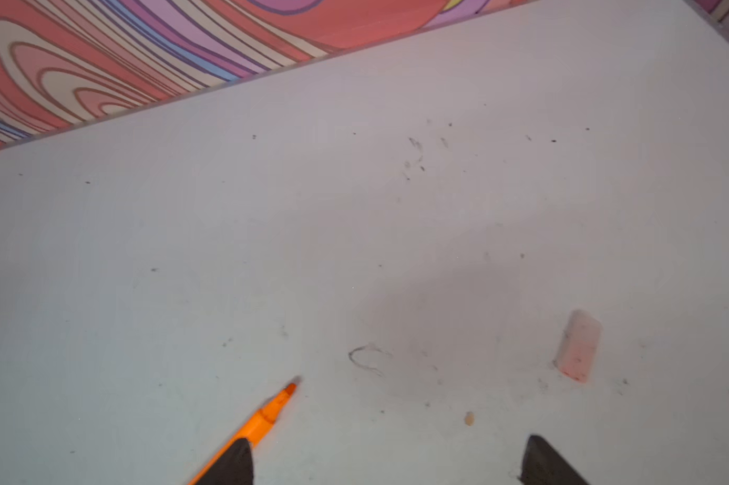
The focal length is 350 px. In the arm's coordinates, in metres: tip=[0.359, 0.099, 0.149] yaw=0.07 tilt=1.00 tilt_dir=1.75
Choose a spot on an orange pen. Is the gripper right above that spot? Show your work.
Orange pen: pixel (260, 423)
Where the gripper would land: (417, 464)
Gap right in the image ≈ -0.101 m
Gap up in the image ≈ 0.023 m
Image right, in the arm's axes = (cos(yaw), sin(yaw)) = (cos(0.07), sin(0.07)) = (0.998, 0.070)
Image up, in the arm's axes = (-sin(yaw), cos(yaw)) = (-0.070, 0.998)
Move = gap right × image right + gap up × image up = -0.101 × (0.998, 0.070) + 0.023 × (-0.070, 0.998) = (-0.102, 0.016) m
Target = tip + move = (0.359, 0.099) + (-0.102, 0.016) = (0.257, 0.115) m
Distance to move = √((-0.102)² + 0.016²) = 0.103 m
Lined up (within 0.02 m)? 0.103 ≥ 0.02, so no
